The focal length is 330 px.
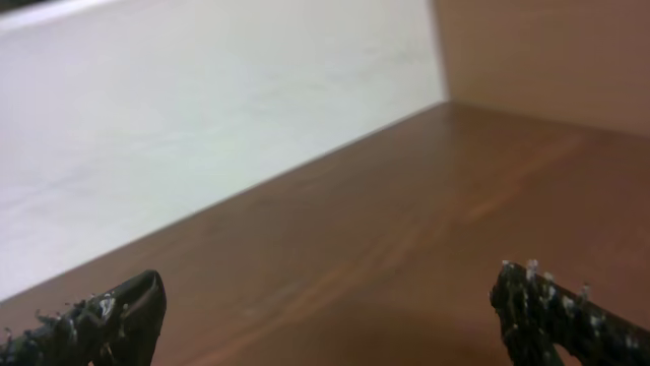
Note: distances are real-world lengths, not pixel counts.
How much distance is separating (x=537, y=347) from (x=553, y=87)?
565 millimetres

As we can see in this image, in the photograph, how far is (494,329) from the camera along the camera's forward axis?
0.262 m

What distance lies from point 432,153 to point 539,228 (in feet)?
0.783

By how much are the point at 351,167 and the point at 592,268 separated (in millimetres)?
374

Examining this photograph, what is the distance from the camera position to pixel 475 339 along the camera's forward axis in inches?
10.24

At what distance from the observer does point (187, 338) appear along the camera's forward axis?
1.138 ft

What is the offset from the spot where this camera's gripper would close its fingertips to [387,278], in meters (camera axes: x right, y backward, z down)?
(0.068, -0.248, 0.066)

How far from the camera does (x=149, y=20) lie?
0.496m

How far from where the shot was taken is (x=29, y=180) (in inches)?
19.78

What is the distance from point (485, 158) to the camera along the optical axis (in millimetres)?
491

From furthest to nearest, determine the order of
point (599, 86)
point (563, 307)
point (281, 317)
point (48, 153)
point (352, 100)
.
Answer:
point (352, 100), point (48, 153), point (599, 86), point (281, 317), point (563, 307)

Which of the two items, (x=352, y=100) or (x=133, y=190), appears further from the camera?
(x=352, y=100)

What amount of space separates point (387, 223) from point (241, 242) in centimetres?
21.2

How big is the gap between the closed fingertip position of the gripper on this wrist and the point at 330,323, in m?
0.240

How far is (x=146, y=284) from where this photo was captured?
0.086m

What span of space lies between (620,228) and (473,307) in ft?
0.557

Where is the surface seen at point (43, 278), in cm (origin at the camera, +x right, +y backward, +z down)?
(-47.1, -55.1, 16.3)

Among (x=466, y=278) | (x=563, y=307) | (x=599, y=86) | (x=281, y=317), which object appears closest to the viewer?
(x=563, y=307)

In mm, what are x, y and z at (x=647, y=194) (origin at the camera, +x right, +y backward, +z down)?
(338, -339, 14)

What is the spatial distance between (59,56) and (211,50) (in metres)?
0.212

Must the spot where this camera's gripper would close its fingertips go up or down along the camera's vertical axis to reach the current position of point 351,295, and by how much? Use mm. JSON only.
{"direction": "down", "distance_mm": 81}

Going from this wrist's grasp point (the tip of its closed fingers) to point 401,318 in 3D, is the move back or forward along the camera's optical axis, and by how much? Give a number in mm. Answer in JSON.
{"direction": "forward", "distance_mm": 201}

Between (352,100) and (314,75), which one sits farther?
(352,100)

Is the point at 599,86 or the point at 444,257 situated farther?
the point at 599,86

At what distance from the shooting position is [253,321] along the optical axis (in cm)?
34.1

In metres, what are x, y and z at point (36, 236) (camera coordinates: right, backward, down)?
(-0.463, -0.528, 0.089)

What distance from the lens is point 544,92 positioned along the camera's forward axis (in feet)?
1.732
